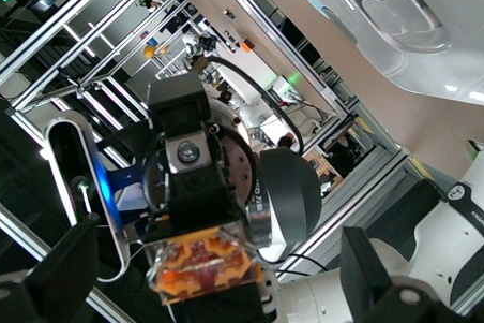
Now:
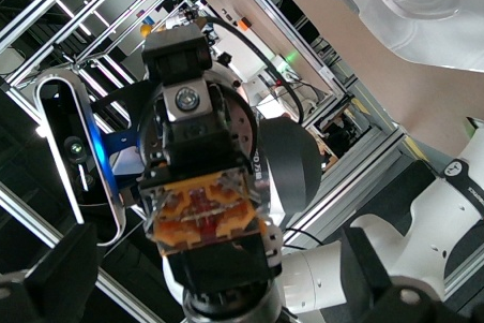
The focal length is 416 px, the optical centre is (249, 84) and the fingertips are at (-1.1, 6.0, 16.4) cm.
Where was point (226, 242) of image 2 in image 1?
[224, 290]
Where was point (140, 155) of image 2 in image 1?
[144, 191]
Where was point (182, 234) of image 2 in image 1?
[183, 284]
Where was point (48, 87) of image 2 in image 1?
[57, 129]
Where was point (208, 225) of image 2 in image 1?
[207, 275]
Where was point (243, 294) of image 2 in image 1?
out of view
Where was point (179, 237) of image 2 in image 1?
[180, 287]
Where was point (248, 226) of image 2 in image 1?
[245, 276]
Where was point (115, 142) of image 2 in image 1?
[119, 179]
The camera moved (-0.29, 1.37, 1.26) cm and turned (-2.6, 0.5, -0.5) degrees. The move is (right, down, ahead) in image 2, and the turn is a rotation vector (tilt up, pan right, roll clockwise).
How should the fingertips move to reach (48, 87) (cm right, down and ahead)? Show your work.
Same point in image 1: (57, 129)
Lens distortion: small
Corrected for the turn = (57, 129) rotated by (2.6, -0.5, 0.5) degrees = (53, 108)
Parallax in y = 108 − 87 = 21 px
Pixels from centre = 108 − 84 = 24 px
Depth = (focal length × move down − pixels from centre × move ahead) / parallax = (416 × 1.37 − 24 × 1.26) / 21 = (569.92 − 30.24) / 21 = 539.68 / 21 = 25.7 cm
Right of the camera = (x − centre x) × depth / focal length = (48 − 249) × 25.7 / 416 = -12.4 cm
Down from the camera = (y − centre y) × depth / focal length = (87 − 84) × 25.7 / 416 = 0.2 cm
From the fingertips = (right, down, depth) − fingertips = (-12.4, 0.2, 25.7) − (-1.1, 6.0, 16.4) = (-11.3, -5.8, 9.3) cm
Between the fingers? no
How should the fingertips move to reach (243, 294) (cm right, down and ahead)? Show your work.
Same point in image 1: out of view, so can't triangulate
Estimated depth ≈ 19.2 cm
Right of the camera = (x − centre x) × depth / focal length = (243 − 249) × 19.2 / 416 = -0.3 cm
Down from the camera = (y − centre y) × depth / focal length = (294 − 84) × 19.2 / 416 = 9.7 cm
From the fingertips = (right, down, depth) − fingertips = (-0.3, 9.7, 19.2) − (-1.1, 6.0, 16.4) = (0.8, 3.7, 2.8) cm
Between the fingers? no
